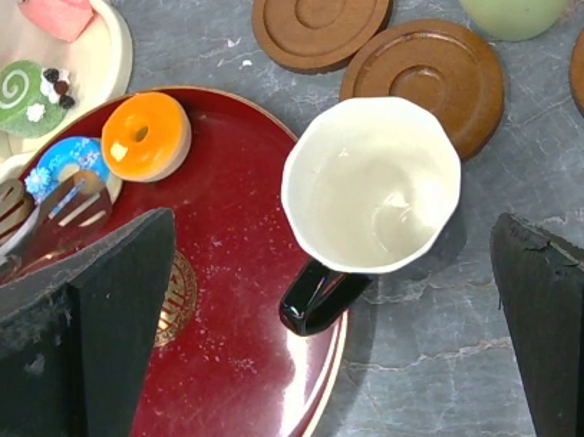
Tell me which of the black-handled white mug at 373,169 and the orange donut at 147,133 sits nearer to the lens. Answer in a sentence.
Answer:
Looking at the black-handled white mug at 373,169 and the orange donut at 147,133, what sits nearer the lens is the black-handled white mug.
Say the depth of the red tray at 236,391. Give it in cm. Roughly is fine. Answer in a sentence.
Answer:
The red tray at 236,391 is at a depth of 35 cm.
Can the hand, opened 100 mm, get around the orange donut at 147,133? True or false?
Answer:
true
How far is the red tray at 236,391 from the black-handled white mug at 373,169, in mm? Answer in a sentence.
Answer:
The red tray at 236,391 and the black-handled white mug at 373,169 are 186 mm apart.
